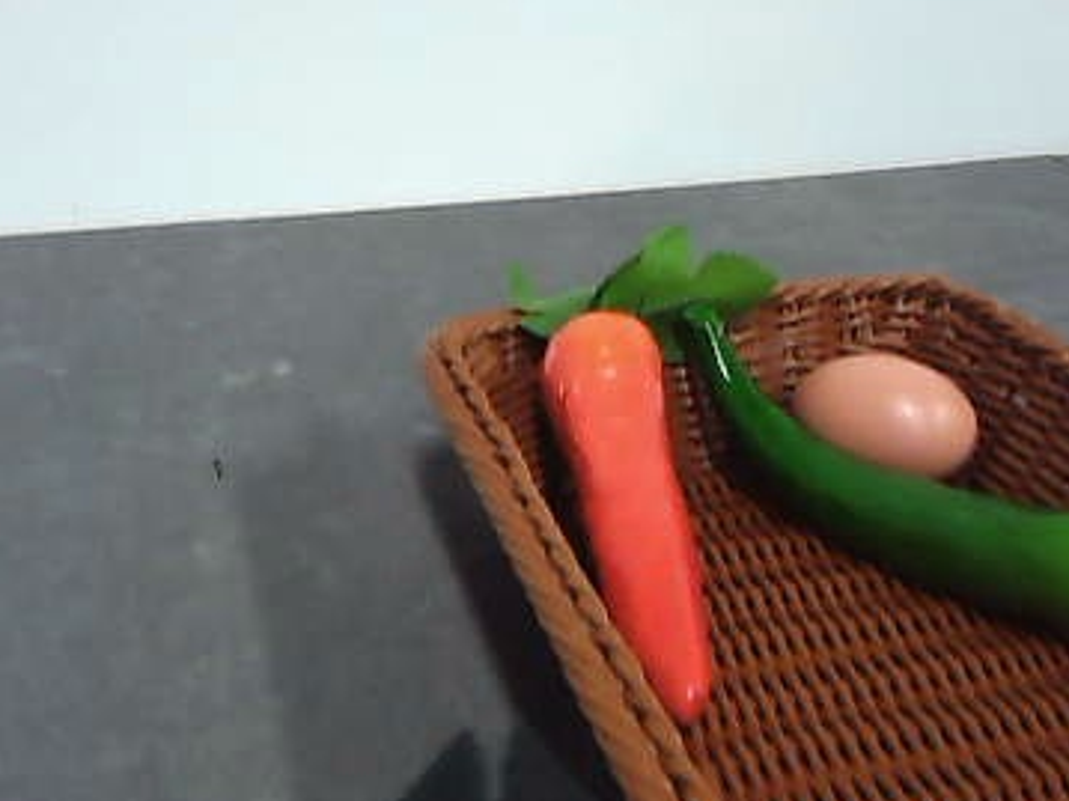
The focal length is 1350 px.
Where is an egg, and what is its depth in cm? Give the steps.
Location: (885, 409)
Edges: (805, 381), (974, 437)
Apparent span = √((974 − 805)² + (437 − 381)²) = 178 px
Actual span ≈ 5.5 cm
Depth = focal length × actual span / apparent span = 1350 × 5.5 / 178 = 41.7 cm
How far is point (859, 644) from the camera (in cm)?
37.4
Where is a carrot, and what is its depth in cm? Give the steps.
Location: (602, 373)
Edges: (586, 526), (685, 507)
Apparent span = √((685 − 586)² + (526 − 507)²) = 101 px
Actual span ≈ 2.9 cm
Depth = focal length × actual span / apparent span = 1350 × 2.9 / 101 = 38.8 cm
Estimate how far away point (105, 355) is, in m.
0.583
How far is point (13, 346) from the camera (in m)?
0.594
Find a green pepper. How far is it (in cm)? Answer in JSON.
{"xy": [1064, 573], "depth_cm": 35.3}
